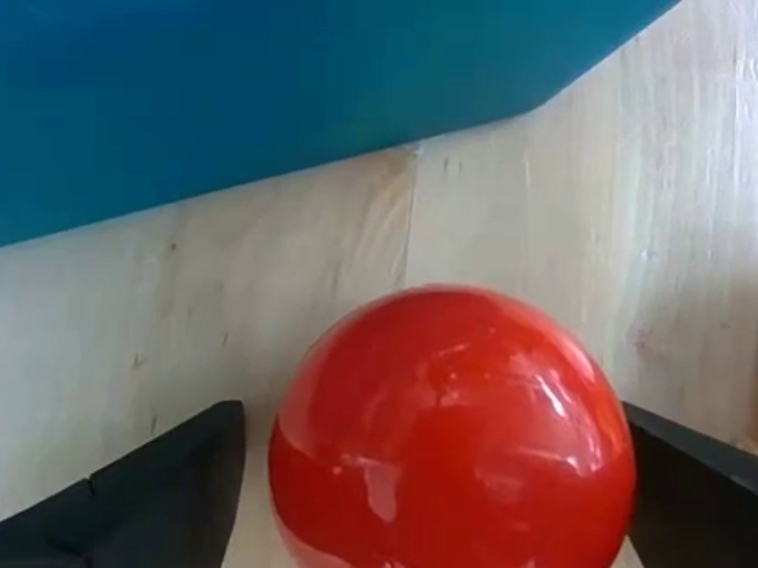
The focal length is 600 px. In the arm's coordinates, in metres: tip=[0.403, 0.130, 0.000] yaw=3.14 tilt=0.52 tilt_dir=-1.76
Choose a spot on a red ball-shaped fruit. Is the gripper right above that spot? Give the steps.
Red ball-shaped fruit: at (449, 466)
Going straight down, the gripper lands at: (439, 427)
Gap right in the image ≈ -0.006 m
Gap up in the image ≈ -0.004 m
Image right, in the arm's axes = (cos(yaw), sin(yaw)) = (cos(3.14), sin(3.14)) = (-1.000, 0.002)
Image up, in the arm's axes = (-sin(yaw), cos(yaw)) = (-0.002, -1.000)
Move = gap right × image right + gap up × image up = -0.006 × (-1.000, 0.002) + (-0.004) × (-0.002, -1.000) = (0.006, 0.004) m
Goal = tip + move = (0.403, 0.130) + (0.006, 0.004) = (0.409, 0.134) m
Distance to move = √(0.006² + 0.004²) = 0.007 m
Lined up (within 0.02 m)? 0.007 < 0.02, so yes
